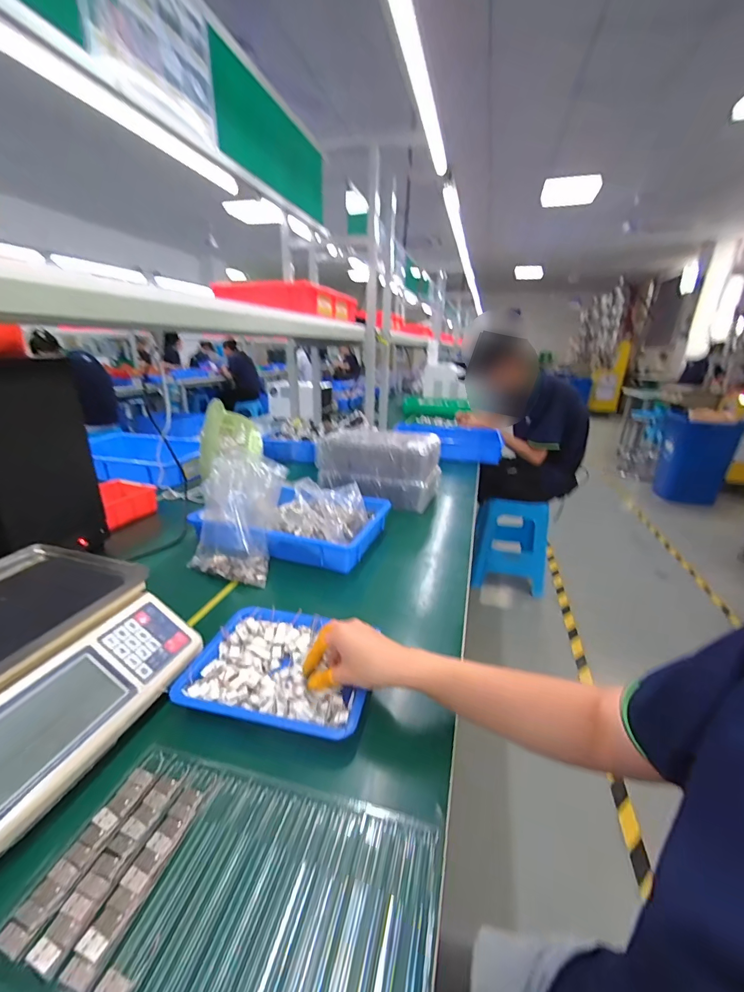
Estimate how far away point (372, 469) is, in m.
1.014
